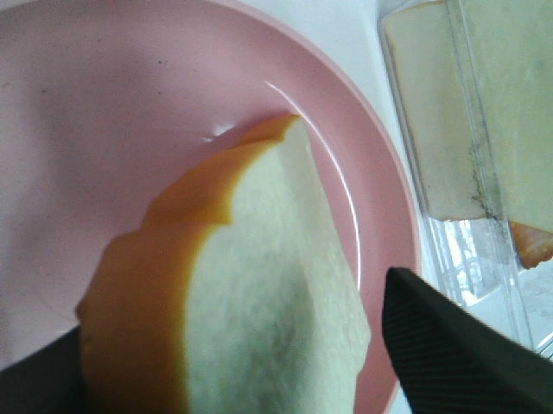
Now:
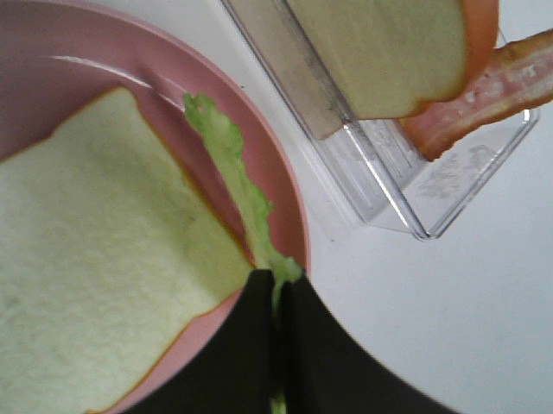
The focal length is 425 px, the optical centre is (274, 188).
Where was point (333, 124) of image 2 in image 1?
[469, 213]
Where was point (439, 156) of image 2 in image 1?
[535, 265]
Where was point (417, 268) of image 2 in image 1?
hidden
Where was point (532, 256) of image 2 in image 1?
out of view
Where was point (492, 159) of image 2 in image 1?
out of view
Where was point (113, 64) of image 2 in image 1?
[282, 92]
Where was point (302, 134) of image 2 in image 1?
[419, 208]
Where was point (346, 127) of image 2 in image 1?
[486, 221]
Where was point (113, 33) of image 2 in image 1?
[299, 64]
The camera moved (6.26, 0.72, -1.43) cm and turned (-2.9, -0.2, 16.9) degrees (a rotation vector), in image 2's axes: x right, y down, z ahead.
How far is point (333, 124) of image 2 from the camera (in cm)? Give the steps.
Match in image 1: (469, 213)
Lens distortion: small
Without the rotation = (469, 213) rotated by (2.9, 0.2, -16.9) degrees = (467, 134)
Parallax in x = 467 − 333 = 134 px
Pixels from centre = 467 − 274 = 193 px
Depth = (focal length × move right − pixels from centre × move ahead) ÷ parallax = (425 × 6.26 − 193 × (-1.43)) ÷ 134 = (2660.5 − (-275.99)) ÷ 134 = 2936.49 ÷ 134 = 21.9 cm
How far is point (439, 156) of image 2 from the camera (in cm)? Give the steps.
Match in image 1: (535, 265)
Lens distortion: small
Without the rotation = (535, 265) rotated by (2.9, 0.2, -16.9) degrees = (544, 164)
Parallax in x = 544 − 439 = 105 px
Pixels from centre = 544 − 274 = 270 px
Depth = (focal length × move right − pixels from centre × move ahead) ÷ parallax = (425 × 6.26 − 270 × (-1.43)) ÷ 105 = (2660.5 − (-386.1)) ÷ 105 = 3046.6 ÷ 105 = 29.0 cm
